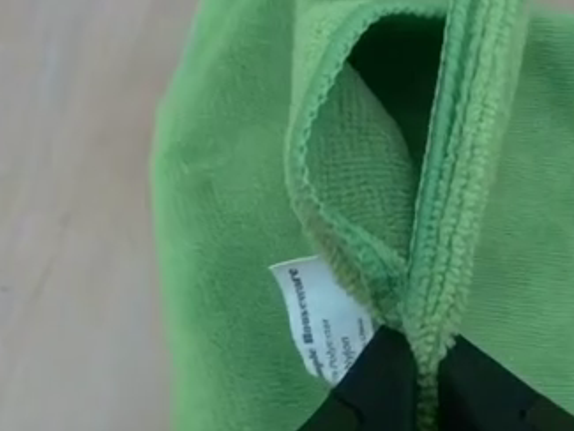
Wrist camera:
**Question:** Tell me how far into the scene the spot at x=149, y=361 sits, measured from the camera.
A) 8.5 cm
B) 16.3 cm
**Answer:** B

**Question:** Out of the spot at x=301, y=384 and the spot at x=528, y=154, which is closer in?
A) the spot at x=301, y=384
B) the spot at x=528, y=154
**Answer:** A

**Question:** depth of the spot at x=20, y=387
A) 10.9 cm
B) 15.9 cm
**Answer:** B

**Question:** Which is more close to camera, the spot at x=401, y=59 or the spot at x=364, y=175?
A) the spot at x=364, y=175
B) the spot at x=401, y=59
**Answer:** A

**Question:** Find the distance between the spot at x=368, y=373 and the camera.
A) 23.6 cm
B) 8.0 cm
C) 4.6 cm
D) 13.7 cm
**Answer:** B

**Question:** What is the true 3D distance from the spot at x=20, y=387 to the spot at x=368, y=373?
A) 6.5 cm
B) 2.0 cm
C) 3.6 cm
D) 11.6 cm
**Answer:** D

